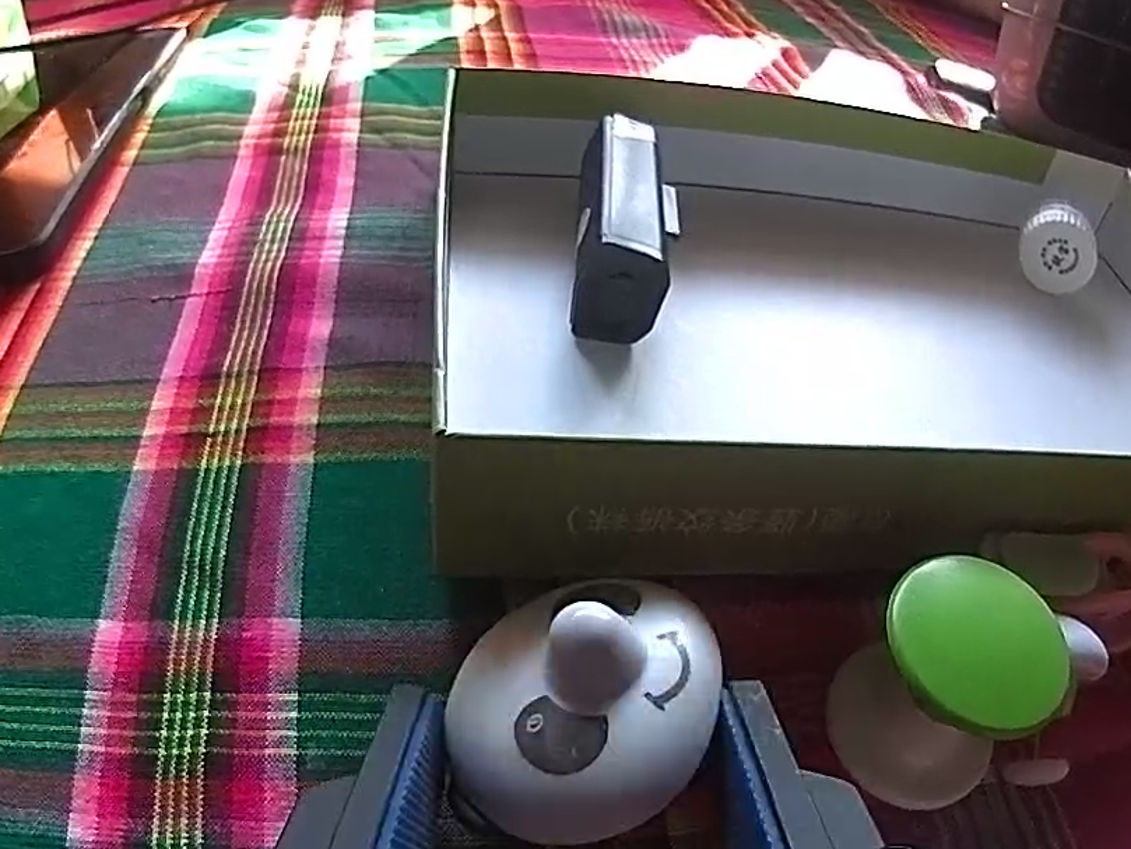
If a sheet slid horizontally across the camera's lens and covered the small white cylinder at (1056, 251) before the knob, which side did it come in from, left or right?
a: left b: right
b
If you moved straight from the lens to each object at the same pace, which trip, to the knob or the phone, would be quicker?
a: the knob b: the phone
a
Suppose a sheet of paper hides the photo's right half. Would most of the phone be hidden?
a: yes b: no
b
Would a hand coming straight in from the left edge of the frame pass the knob's horizontal position before reaching the small white cylinder at (1056, 251)'s?
a: no b: yes
b
Which way must the camera pan, left or right, for the phone to arrive at the middle of the frame?
a: right b: left
b
